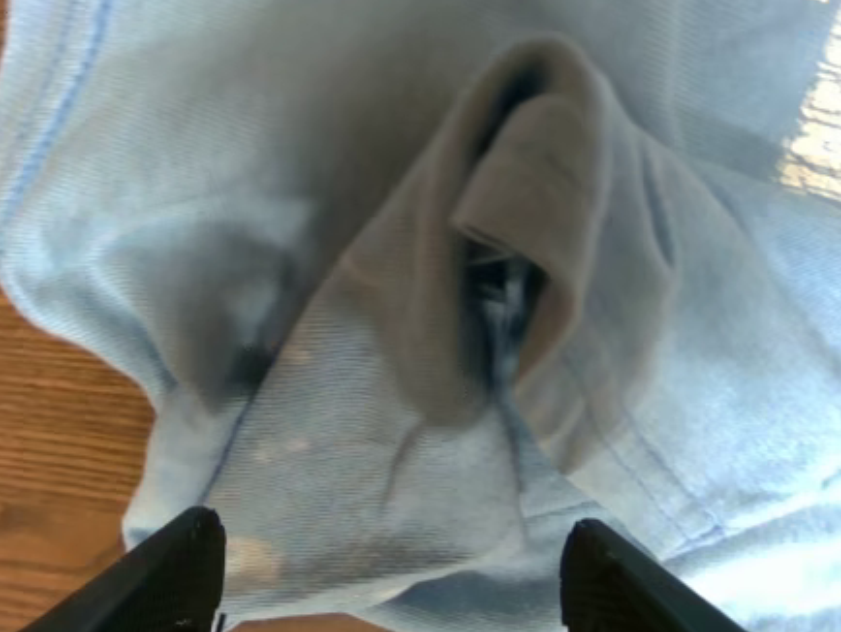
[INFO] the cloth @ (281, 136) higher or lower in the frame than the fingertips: higher
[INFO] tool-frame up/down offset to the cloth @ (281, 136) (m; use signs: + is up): 0.051
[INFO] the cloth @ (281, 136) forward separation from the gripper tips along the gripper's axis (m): 0.049
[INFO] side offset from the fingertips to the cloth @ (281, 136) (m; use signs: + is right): -0.021
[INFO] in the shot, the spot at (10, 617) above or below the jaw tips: below
